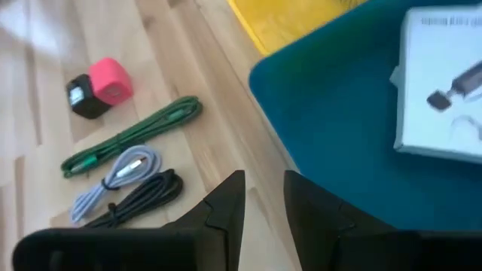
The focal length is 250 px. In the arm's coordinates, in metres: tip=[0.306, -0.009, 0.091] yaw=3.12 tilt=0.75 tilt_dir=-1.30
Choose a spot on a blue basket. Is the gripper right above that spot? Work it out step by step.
Blue basket: at (325, 92)
Spot straight below the gripper: (287, 202)
Error right in the image: about 0.041 m
Error up in the image: about 0.096 m
Image right, in the arm's axes = (cos(yaw), sin(yaw)) = (cos(3.12), sin(3.12)) = (-1.000, 0.022)
Image up, in the arm's axes = (-sin(yaw), cos(yaw)) = (-0.022, -1.000)
Move = error right * image right + error up * image up = 0.041 * (-1.000, 0.022) + 0.096 * (-0.022, -1.000) = (-0.043, -0.095) m
New position = tip + move = (0.306, -0.009) + (-0.043, -0.095) = (0.263, -0.104) m
Length of the move = sqrt((-0.043)^2 + (-0.095)^2) = 0.104 m
Lined up (within 0.02 m)? 0.104 >= 0.02, so no
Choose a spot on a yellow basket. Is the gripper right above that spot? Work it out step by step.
Yellow basket: at (279, 21)
Spot straight below the gripper: (287, 202)
Error right in the image: about 0.003 m
Error up in the image: about 0.193 m
Image right, in the arm's axes = (cos(yaw), sin(yaw)) = (cos(3.12), sin(3.12)) = (-1.000, 0.022)
Image up, in the arm's axes = (-sin(yaw), cos(yaw)) = (-0.022, -1.000)
Move = error right * image right + error up * image up = 0.003 * (-1.000, 0.022) + 0.193 * (-0.022, -1.000) = (-0.007, -0.193) m
New position = tip + move = (0.306, -0.009) + (-0.007, -0.193) = (0.299, -0.202) m
Length of the move = sqrt((-0.007)^2 + (-0.193)^2) = 0.193 m
Lined up (within 0.02 m)? 0.193 >= 0.02, so no
